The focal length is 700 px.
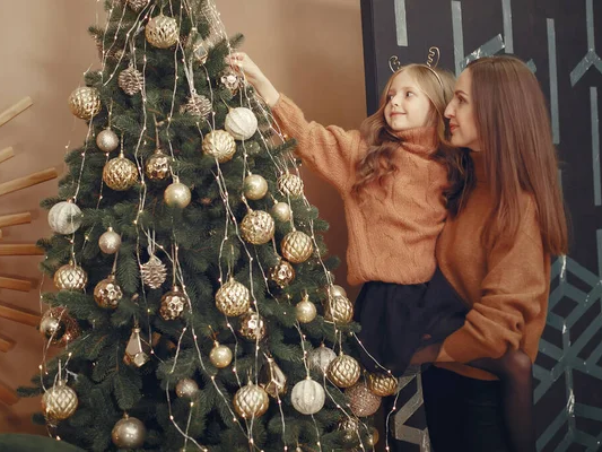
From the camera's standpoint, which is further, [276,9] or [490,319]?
[276,9]

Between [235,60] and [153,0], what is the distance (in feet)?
0.81

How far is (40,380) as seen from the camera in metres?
1.73

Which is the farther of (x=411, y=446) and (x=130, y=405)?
(x=411, y=446)

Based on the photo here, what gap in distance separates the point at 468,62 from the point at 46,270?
4.48 ft

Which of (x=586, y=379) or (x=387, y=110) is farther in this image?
(x=586, y=379)

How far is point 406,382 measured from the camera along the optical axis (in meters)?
2.12

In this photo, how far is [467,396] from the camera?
1.93 m

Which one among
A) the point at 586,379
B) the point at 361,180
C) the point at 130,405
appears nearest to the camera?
the point at 130,405

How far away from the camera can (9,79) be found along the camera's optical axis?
224 cm

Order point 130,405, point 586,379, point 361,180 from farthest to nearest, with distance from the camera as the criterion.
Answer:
point 586,379 → point 361,180 → point 130,405

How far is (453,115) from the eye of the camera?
1.93 metres

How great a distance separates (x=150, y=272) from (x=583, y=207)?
4.96ft

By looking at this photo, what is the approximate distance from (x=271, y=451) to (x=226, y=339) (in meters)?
0.29

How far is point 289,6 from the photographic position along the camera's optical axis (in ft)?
8.32

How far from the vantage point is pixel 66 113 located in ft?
7.64

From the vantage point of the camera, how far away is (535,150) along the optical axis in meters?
1.88

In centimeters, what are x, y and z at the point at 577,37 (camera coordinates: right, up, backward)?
(94, 64, -239)

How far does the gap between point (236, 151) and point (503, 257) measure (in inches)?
29.2

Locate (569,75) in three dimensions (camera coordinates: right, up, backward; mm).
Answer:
(902, 506, -2359)

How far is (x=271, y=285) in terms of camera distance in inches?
68.7

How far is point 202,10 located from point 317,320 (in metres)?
0.82

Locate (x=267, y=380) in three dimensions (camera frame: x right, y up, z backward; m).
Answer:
(-0.08, -0.37, -1.71)
